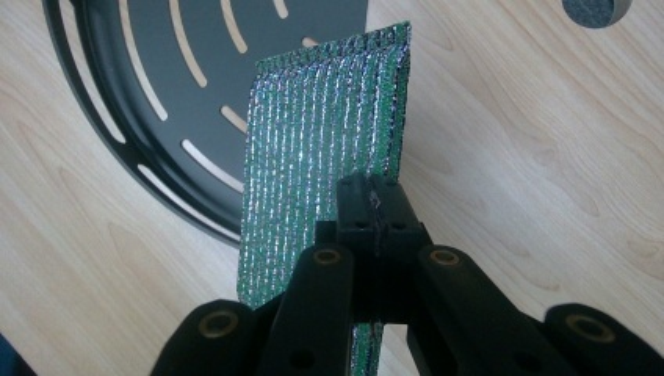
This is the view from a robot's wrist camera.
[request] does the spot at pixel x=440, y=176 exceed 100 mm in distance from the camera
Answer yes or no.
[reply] yes
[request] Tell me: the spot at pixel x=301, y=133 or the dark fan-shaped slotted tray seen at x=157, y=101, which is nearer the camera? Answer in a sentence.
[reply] Comparing how far the spot at pixel x=301, y=133 and the dark fan-shaped slotted tray seen at x=157, y=101 are from the camera, the nearer is the spot at pixel x=301, y=133.
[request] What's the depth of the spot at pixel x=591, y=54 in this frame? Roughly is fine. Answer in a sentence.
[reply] Seen from the camera, the spot at pixel x=591, y=54 lies at a depth of 247 mm.
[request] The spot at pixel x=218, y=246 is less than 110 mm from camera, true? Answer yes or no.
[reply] no
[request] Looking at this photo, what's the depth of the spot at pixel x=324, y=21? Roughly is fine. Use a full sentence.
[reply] The camera's distance to the spot at pixel x=324, y=21 comes out to 254 mm.
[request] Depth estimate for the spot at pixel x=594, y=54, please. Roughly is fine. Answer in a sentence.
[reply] Measured from the camera, the spot at pixel x=594, y=54 is 247 mm away.
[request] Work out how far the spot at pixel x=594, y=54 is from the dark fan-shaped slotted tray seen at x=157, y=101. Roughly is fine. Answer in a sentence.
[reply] The actual distance between the spot at pixel x=594, y=54 and the dark fan-shaped slotted tray seen at x=157, y=101 is close to 328 mm.
